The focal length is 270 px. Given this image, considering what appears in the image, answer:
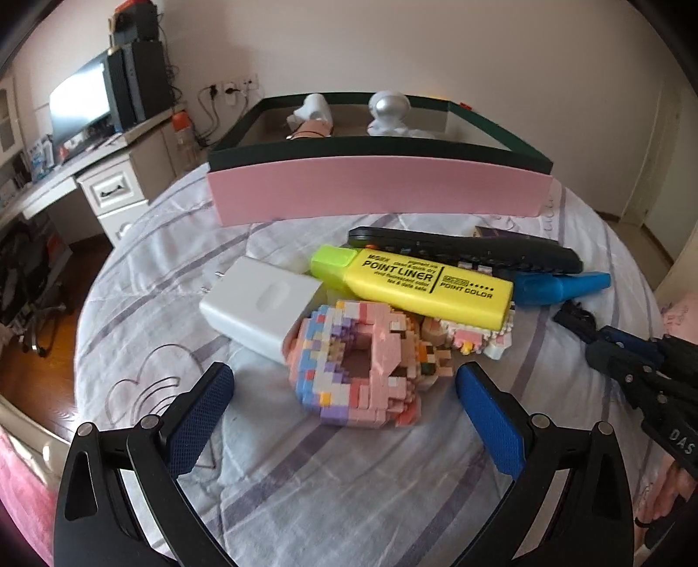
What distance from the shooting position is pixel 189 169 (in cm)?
91.1

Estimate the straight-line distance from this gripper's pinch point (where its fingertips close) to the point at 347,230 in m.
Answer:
0.083

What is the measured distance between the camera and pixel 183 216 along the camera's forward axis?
189 millimetres

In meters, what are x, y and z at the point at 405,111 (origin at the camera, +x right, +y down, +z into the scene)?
(0.072, -0.197, 0.249)

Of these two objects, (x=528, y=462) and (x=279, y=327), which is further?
(x=279, y=327)

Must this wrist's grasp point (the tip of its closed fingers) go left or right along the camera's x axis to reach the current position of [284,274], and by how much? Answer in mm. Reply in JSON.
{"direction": "left", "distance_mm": 26}

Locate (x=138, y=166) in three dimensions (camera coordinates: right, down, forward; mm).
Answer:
(-681, -401, 639)

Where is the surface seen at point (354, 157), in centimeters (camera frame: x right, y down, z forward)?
(0.8, -8.1, 15.6)

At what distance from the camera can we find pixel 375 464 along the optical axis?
0.083 m

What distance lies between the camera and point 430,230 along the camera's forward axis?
0.580 feet

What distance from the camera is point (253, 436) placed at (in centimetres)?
8.9

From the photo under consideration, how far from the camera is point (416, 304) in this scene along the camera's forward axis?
0.103m

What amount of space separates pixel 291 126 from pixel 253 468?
34.0 cm

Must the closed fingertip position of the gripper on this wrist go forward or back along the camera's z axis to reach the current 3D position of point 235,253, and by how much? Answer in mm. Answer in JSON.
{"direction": "forward", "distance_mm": 28}

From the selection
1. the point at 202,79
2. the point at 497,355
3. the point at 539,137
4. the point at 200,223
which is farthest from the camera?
the point at 539,137

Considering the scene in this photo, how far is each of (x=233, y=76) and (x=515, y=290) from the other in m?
1.306

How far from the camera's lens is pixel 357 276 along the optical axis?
12.1 cm

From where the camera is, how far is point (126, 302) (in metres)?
0.130

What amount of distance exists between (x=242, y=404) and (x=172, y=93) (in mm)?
1348

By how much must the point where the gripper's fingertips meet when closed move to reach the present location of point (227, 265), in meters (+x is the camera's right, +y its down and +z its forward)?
(-0.068, -0.048, 0.020)

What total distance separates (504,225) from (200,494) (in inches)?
10.00

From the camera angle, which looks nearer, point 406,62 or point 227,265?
point 227,265

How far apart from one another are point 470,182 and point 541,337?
0.120 m

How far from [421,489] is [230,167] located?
0.198 meters

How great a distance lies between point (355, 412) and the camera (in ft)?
0.268

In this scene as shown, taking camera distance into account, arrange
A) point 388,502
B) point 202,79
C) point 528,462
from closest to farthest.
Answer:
1. point 528,462
2. point 388,502
3. point 202,79

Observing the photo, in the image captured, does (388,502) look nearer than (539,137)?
Yes
